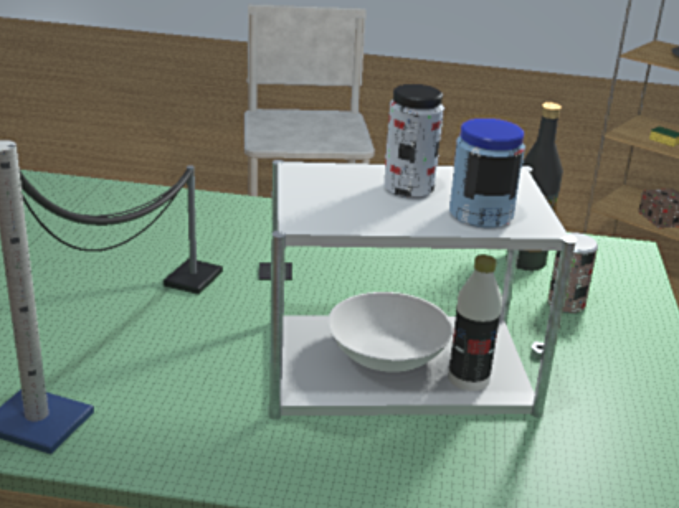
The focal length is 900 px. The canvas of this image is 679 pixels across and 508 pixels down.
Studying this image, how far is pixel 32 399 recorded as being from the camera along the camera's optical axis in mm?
1156

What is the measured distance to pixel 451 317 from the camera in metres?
1.44

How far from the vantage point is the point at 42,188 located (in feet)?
5.98

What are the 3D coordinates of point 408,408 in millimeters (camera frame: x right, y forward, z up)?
(95, 1235, -212)

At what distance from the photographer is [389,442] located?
1188 millimetres

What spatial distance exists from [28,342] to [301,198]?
382 mm

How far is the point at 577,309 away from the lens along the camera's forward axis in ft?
4.89

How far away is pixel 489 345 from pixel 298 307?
1.195ft

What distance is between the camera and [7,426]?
3.812 ft

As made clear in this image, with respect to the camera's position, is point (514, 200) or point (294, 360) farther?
point (294, 360)

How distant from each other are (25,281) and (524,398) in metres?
0.68

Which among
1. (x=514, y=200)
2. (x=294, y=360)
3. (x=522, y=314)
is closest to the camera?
(x=514, y=200)

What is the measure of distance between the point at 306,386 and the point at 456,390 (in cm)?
21.2

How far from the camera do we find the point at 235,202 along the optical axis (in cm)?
181.4

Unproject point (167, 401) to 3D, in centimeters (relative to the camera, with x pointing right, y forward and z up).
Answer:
(-23.4, 124.4, -20.2)

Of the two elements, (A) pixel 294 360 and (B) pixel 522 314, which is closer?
(A) pixel 294 360

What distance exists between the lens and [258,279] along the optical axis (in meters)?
1.54
